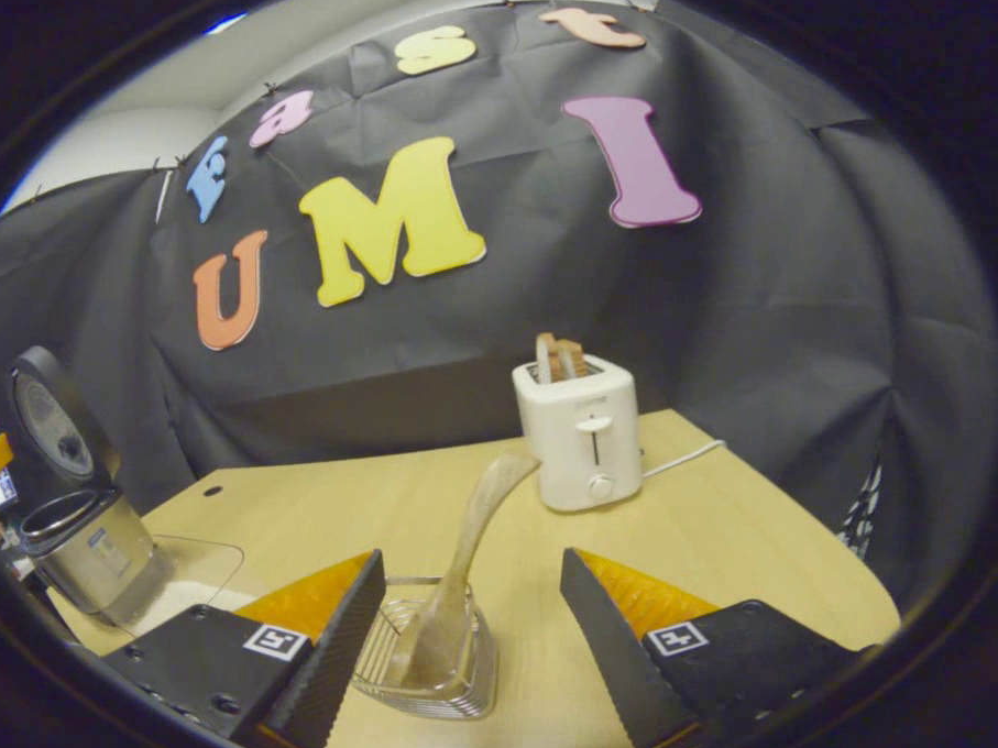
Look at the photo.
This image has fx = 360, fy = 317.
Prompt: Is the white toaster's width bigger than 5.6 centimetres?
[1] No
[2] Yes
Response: 2

